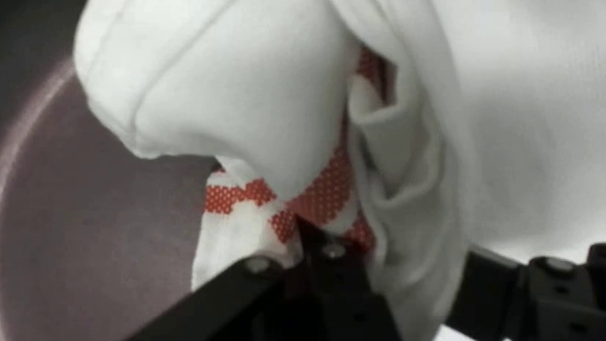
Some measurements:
I'd like the distance from the camera to point (x=100, y=133).
190 mm
Which of the two, point (x=263, y=246) or point (x=31, y=197), is further from the camera?
Point (x=31, y=197)
What's the straight distance from point (x=84, y=200) over to point (x=129, y=251)?
26 mm
Tell me: point (x=69, y=295) or point (x=134, y=75), which is nearer the camera?
Point (x=134, y=75)
Please tell me the depth of point (x=129, y=251) as seen from the camera.
204 mm
